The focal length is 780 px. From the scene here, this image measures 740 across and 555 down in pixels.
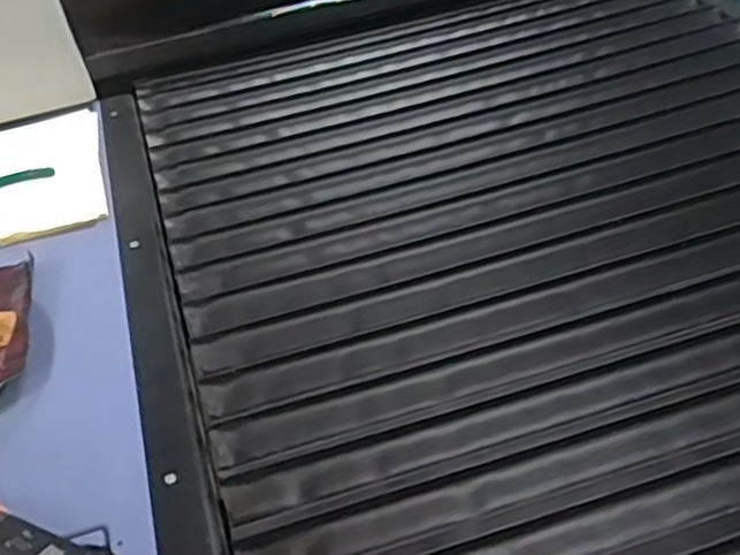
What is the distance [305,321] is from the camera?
0.639m

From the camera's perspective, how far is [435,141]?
83.4 centimetres

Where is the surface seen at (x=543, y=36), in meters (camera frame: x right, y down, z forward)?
(0.213, -0.296, 0.966)

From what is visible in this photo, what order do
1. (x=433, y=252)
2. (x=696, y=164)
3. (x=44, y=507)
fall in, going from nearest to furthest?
(x=44, y=507)
(x=433, y=252)
(x=696, y=164)

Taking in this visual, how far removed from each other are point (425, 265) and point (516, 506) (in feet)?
0.771

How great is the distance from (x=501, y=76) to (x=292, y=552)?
629mm

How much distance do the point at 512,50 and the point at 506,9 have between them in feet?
0.376

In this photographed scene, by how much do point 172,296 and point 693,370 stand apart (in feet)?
1.377

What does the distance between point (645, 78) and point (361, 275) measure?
44.0 centimetres

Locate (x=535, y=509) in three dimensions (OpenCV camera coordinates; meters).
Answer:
(0.104, 0.146, 0.494)

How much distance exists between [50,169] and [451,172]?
1.386 ft

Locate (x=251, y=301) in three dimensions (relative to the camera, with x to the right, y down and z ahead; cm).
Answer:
(-10.1, 2.0, 65.7)

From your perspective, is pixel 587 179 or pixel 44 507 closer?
pixel 44 507

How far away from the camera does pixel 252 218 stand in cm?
74.1

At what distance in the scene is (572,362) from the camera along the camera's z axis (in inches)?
23.09

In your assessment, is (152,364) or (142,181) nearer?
(152,364)

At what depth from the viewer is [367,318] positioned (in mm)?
644

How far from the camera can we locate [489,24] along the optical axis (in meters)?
1.042

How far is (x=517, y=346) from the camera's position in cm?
59.4

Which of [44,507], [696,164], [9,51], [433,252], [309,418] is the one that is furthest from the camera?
[9,51]

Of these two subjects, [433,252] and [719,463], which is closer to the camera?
[719,463]

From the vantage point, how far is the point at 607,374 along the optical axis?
0.577m

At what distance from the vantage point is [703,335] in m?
0.606
